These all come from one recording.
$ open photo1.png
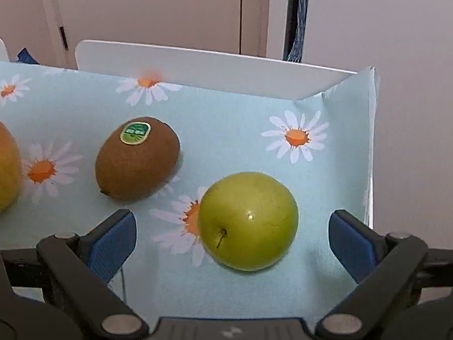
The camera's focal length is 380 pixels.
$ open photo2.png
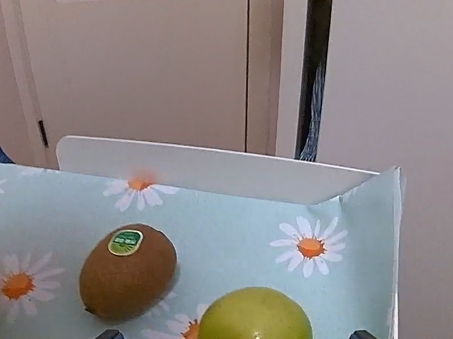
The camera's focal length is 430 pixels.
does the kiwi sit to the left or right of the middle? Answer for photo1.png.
left
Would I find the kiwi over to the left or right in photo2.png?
left
